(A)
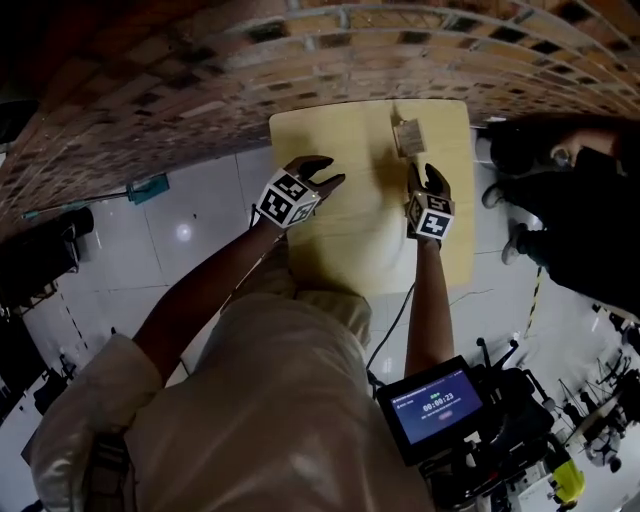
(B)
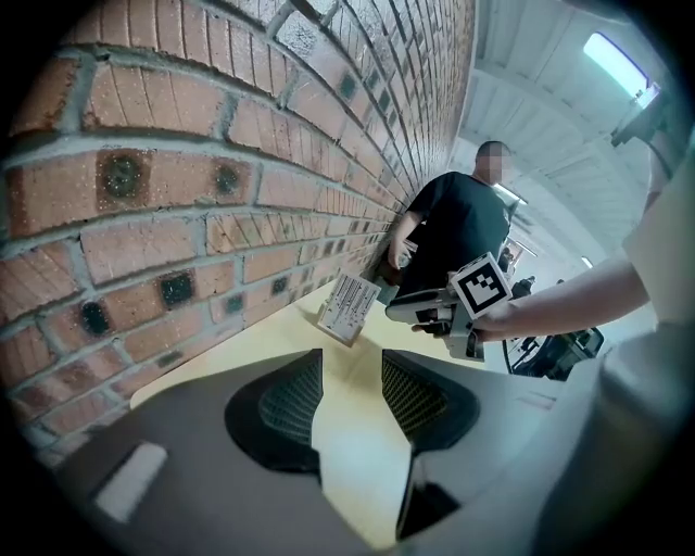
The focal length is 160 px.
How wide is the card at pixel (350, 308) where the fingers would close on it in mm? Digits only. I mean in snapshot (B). 92
